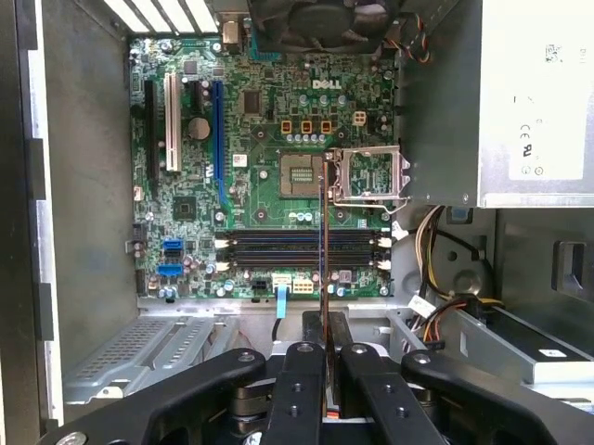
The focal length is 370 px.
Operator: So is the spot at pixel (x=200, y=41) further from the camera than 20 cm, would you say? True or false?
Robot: True.
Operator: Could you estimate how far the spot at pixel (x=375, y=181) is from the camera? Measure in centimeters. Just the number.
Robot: 34.6
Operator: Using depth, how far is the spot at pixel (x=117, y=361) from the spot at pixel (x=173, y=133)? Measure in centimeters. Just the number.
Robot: 19.1
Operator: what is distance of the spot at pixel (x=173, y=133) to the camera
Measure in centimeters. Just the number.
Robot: 32.4
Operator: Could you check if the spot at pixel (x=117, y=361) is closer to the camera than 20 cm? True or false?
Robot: False.
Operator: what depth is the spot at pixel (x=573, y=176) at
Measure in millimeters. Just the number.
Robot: 208
